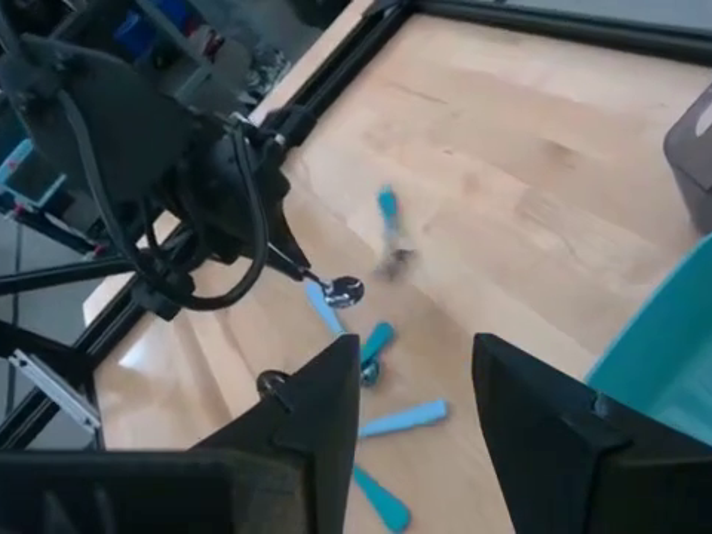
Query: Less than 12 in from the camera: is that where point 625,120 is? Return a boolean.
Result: False
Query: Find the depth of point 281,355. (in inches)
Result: 20.4 in
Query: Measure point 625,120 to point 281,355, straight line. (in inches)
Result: 15.8 in
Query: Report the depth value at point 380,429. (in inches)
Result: 15.8 in
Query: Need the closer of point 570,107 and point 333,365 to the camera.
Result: Point 333,365
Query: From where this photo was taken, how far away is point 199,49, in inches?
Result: 120.6 in
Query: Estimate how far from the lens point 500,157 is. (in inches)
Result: 18.7 in
